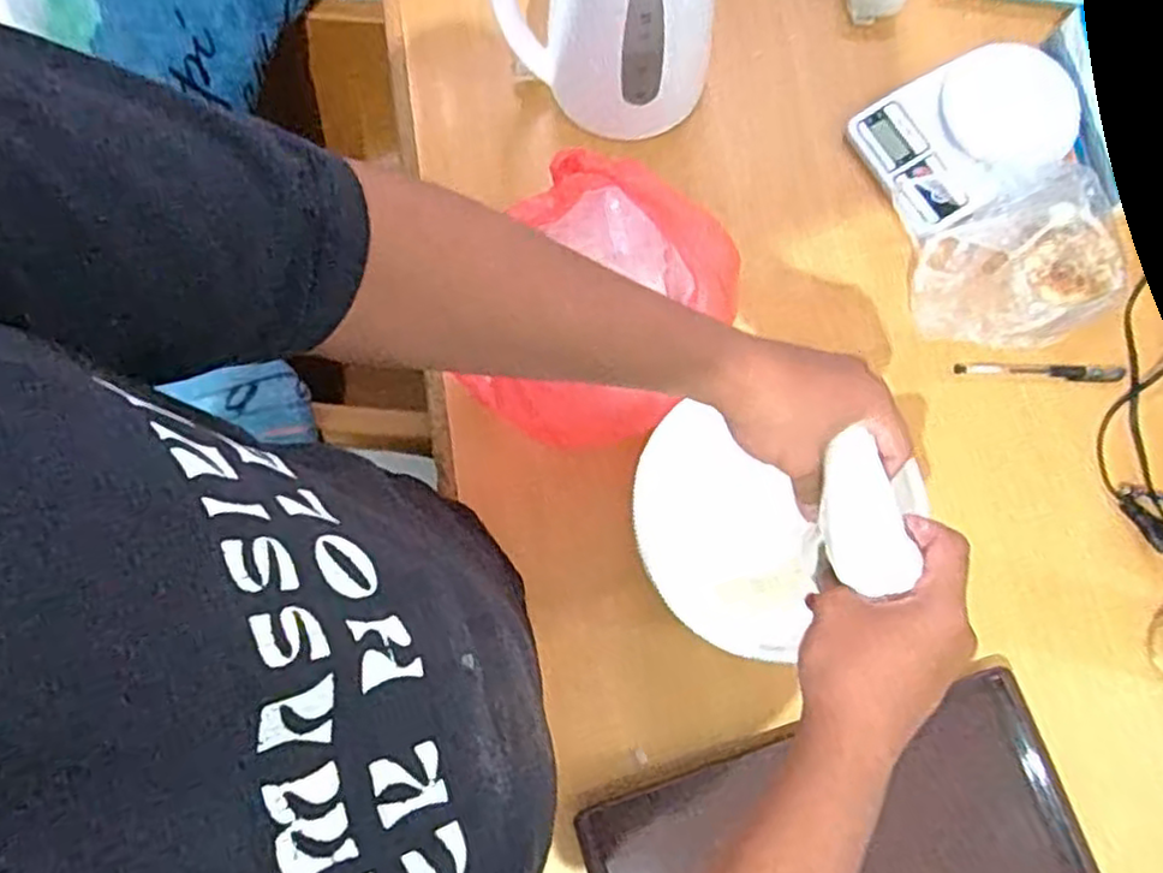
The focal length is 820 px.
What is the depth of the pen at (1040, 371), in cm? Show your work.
Edge pixels: (953, 372), (1125, 374)
Actual span across the line of sight ≈ 15.3 cm
Apparent span = √((1125 − 953)² + (374 − 372)²) = 172 px
Distance from the camera = focal length × actual span / apparent span = 820 × 15.3 / 172 = 72.9 cm
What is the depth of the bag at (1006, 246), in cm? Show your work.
Edge pixels: (915, 325), (1111, 221)
Actual span across the line of sight ≈ 19.5 cm
Apparent span = √((1111 − 915)² + (325 − 221)²) = 222 px
Distance from the camera = focal length × actual span / apparent span = 820 × 19.5 / 222 = 72.0 cm
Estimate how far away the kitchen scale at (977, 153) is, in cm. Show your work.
Edge pixels: (878, 184), (1069, 75)
Actual span across the line of sight ≈ 20.6 cm
Apparent span = √((1069 − 878)² + (184 − 75)²) = 220 px
Distance from the camera = focal length × actual span / apparent span = 820 × 20.6 / 220 = 76.8 cm
